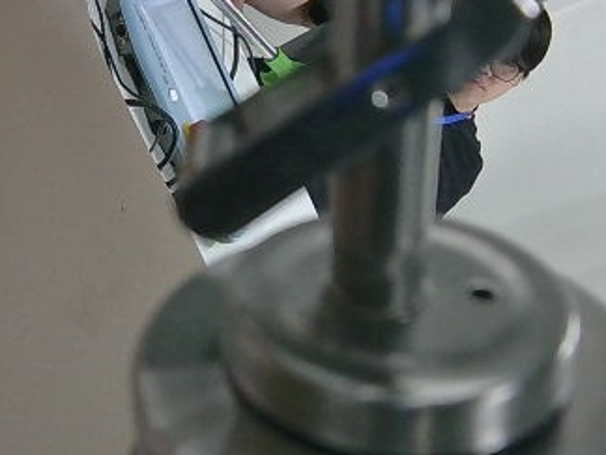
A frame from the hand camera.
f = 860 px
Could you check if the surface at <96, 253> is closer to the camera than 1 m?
yes
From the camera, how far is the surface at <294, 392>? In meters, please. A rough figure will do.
0.13
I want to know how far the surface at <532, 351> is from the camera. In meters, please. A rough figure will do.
0.14
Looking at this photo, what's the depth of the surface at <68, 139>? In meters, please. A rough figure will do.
0.53
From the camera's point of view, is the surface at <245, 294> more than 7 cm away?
yes
